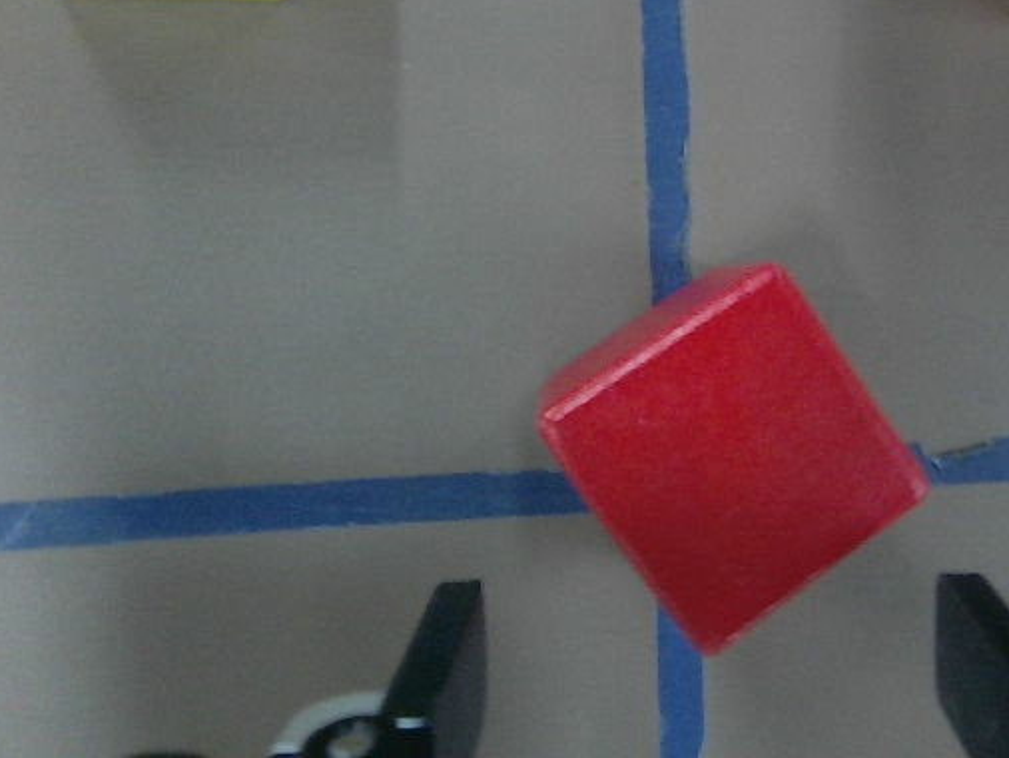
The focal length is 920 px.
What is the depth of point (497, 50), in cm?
19.7
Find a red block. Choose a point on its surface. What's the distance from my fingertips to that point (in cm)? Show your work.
Where the fingertips would meet: at (705, 614), depth ≈ 16.0 cm
Red block: at (732, 451), depth ≈ 15.3 cm
Forward = object depth − fingertip depth = 15.3 − 16.0 = -0.7 cm
Right of the fingertips ≈ 0.4 cm
Down from the fingertips ≈ -3.0 cm
Distance = √(forward² + right² + down²) = √((-0.7)² + 0.4² + (-3.0)²) = 3.1 cm
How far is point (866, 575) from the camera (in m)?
0.21
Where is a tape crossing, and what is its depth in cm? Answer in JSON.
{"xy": [533, 493], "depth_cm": 20.0}
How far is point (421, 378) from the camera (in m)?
0.20
